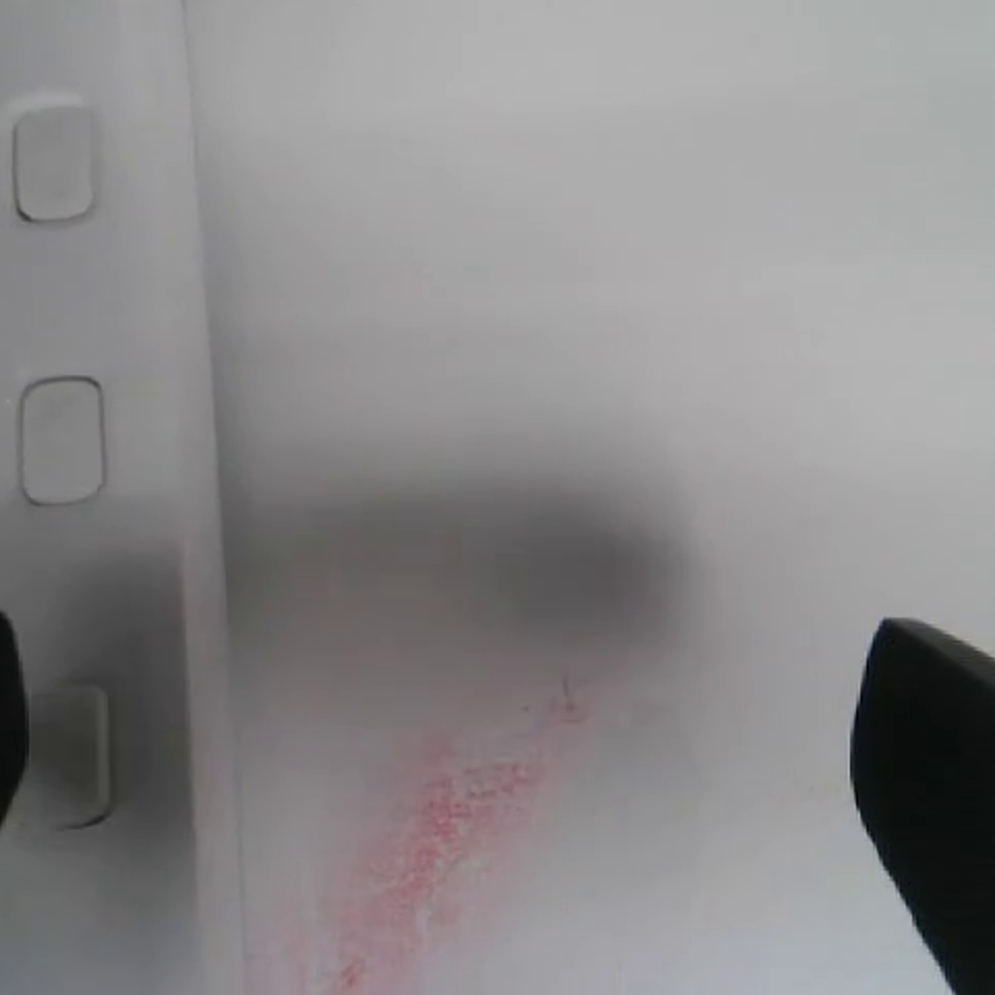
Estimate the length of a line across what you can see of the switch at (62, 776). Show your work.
Real size ~ 1.8 cm
Opposite edges: (62, 685), (62, 830)
Size in the image = 830 - 685 = 145 px
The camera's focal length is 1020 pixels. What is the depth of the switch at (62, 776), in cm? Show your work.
Distance = focal length * real size / size in the image = 1020 * 1.8 / 145 = 12.7 cm
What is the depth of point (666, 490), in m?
0.17
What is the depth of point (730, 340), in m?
0.17
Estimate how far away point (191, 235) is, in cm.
16.5
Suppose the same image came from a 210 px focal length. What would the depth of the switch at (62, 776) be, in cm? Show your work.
Distance = focal length * real size / size in the image = 210 * 1.8 / 145 = 2.6 cm
